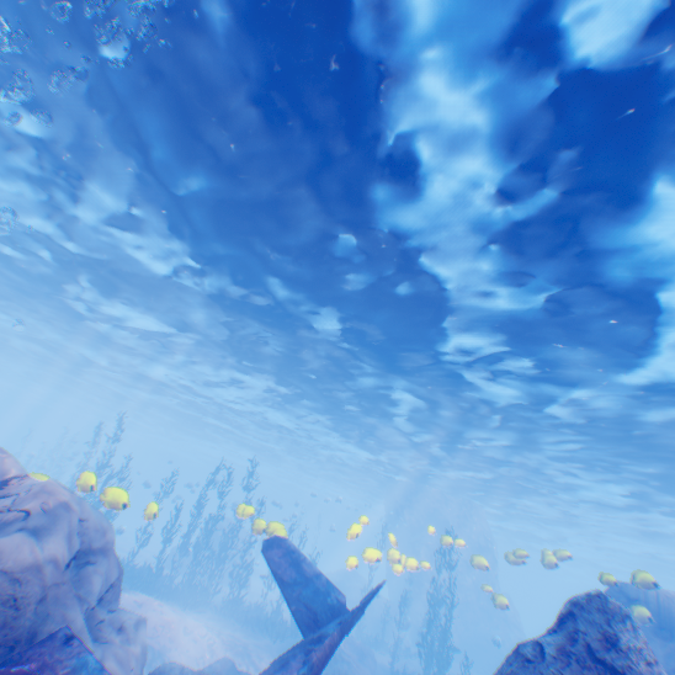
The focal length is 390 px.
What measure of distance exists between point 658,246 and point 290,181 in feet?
30.2

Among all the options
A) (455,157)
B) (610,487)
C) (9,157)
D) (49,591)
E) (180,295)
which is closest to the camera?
(49,591)

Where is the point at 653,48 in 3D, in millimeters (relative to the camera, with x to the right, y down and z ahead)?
(5041, -4614, 6392)

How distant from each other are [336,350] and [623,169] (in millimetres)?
12854

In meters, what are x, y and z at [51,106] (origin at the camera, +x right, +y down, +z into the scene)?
(-7.92, -6.38, 10.86)

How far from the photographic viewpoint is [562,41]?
21.7 feet

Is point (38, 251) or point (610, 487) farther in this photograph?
point (610, 487)

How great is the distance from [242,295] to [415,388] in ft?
31.8

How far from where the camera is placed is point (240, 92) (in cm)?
898

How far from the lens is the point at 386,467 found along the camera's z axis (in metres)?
37.0

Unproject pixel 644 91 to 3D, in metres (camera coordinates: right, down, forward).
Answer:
(5.30, -4.24, 6.90)

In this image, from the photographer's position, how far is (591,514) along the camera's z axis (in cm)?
3078

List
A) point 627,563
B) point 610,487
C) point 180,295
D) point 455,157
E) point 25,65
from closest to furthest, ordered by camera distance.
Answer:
point 455,157, point 25,65, point 180,295, point 610,487, point 627,563

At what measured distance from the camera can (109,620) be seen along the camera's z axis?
7.09m

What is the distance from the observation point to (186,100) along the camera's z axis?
31.2 ft

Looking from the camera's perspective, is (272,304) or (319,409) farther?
(319,409)

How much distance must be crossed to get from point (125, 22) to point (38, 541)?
10215 millimetres

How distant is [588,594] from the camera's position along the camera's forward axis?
669 cm

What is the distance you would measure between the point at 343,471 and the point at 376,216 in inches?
1514

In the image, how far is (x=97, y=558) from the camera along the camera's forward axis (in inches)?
304

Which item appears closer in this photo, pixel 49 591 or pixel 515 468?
pixel 49 591

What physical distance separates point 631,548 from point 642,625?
108 ft

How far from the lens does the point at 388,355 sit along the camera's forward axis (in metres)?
17.8
